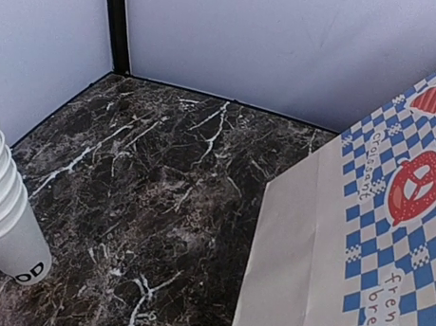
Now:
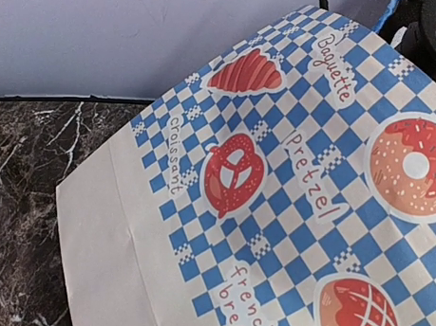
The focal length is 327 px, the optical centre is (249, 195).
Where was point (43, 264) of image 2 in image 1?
[160, 232]
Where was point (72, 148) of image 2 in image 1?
[213, 138]
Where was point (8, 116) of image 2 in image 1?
[152, 95]
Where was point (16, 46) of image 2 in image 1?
[173, 36]
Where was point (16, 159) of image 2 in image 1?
[155, 134]
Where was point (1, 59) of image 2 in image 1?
[154, 44]
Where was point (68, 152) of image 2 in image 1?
[209, 141]
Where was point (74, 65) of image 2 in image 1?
[225, 68]
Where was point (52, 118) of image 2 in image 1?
[197, 108]
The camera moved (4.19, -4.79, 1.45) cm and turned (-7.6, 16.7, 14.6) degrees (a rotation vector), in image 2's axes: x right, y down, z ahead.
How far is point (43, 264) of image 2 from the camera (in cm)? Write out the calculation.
Same point in image 1: (160, 232)
Lens distortion: too large to triangulate
Depth ≈ 33.7 cm
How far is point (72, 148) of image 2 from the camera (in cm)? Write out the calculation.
Same point in image 1: (213, 138)
Lens distortion: too large to triangulate
Depth ≈ 45.3 cm
